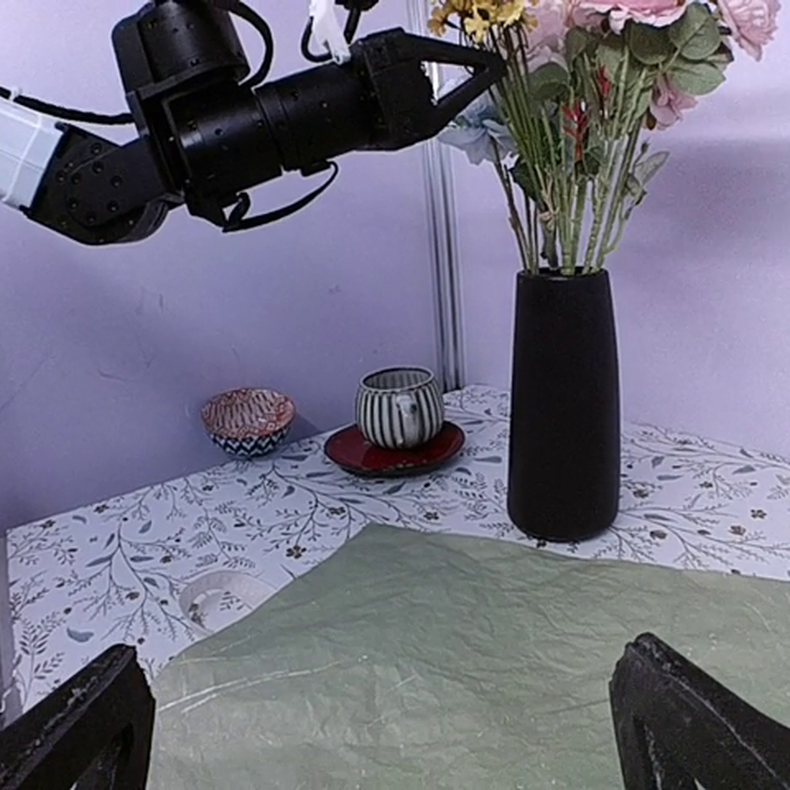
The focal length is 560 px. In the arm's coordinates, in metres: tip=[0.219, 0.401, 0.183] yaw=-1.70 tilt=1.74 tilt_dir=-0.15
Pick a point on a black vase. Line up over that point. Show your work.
Black vase: at (563, 473)
Spot straight below the gripper: below the picture
Gap right in the picture ≈ 0.134 m
Gap up in the picture ≈ 0.304 m
Picture right, in the arm's axes = (cos(yaw), sin(yaw)) = (cos(-1.70), sin(-1.70)) = (-0.129, -0.992)
Picture up, in the arm's axes = (-sin(yaw), cos(yaw)) = (0.992, -0.129)
Move = gap right × picture right + gap up × picture up = 0.134 × (-0.129, -0.992) + 0.304 × (0.992, -0.129) = (0.284, -0.172) m
Target = tip + move = (0.219, 0.401) + (0.284, -0.172) = (0.503, 0.229) m
Distance to move = √(0.284² + (-0.172)²) = 0.332 m
Lined up before moving (within 0.02 m)? 0.332 ≥ 0.02, so no
